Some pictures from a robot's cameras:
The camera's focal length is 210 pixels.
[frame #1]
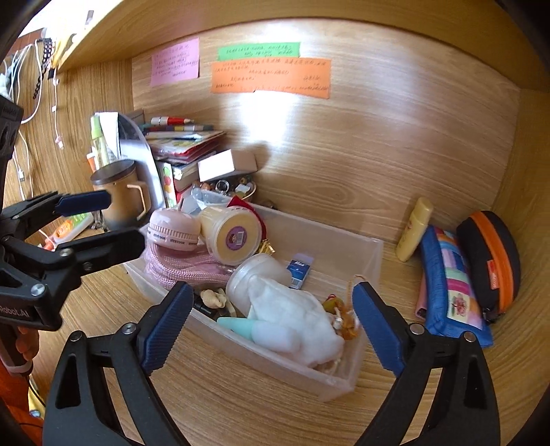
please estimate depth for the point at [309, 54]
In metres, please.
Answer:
0.226 meters
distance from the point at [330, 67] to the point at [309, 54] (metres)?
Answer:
0.037 meters
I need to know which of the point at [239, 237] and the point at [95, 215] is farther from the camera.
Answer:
the point at [95, 215]
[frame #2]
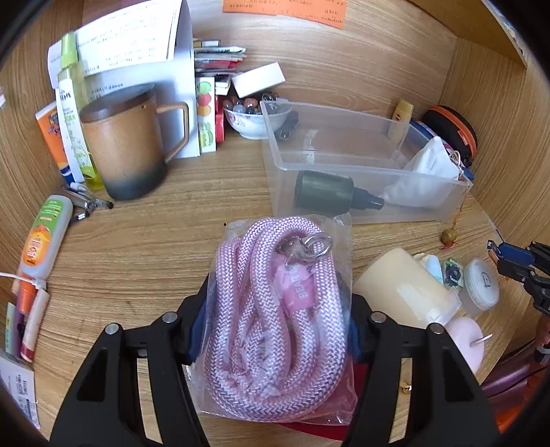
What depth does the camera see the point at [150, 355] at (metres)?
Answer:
0.051 meters
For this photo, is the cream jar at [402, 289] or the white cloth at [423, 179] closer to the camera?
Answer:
the cream jar
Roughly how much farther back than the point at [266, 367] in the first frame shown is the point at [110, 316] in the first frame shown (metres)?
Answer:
0.047 meters
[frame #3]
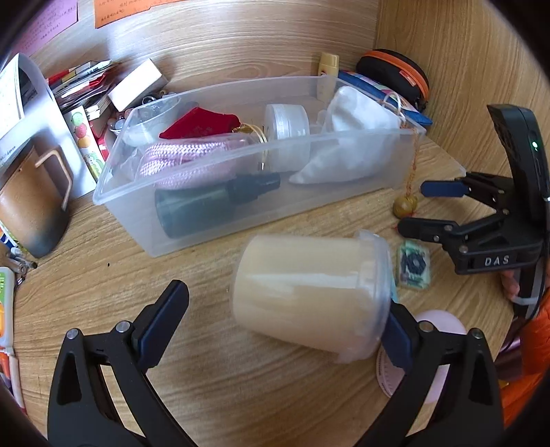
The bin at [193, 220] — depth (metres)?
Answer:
0.133 meters
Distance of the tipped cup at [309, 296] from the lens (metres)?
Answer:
0.084 meters
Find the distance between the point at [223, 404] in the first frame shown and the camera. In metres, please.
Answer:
0.139 meters
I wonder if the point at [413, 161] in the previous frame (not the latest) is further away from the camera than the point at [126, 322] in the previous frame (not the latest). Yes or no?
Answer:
yes
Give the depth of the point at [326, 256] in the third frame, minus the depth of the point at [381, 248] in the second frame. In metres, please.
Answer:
-0.103 meters
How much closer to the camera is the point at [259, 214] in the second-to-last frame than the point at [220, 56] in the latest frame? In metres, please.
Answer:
0.043 meters
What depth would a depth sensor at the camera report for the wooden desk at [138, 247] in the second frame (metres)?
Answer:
0.164 meters
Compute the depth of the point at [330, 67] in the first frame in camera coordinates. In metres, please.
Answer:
0.228 meters
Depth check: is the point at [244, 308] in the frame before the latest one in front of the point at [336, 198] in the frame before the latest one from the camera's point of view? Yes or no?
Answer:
yes
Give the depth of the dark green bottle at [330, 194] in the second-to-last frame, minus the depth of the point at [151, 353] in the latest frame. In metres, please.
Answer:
0.112 meters
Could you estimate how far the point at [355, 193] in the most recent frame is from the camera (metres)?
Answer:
0.187 meters
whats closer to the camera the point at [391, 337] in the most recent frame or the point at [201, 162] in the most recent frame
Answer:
the point at [391, 337] in the most recent frame
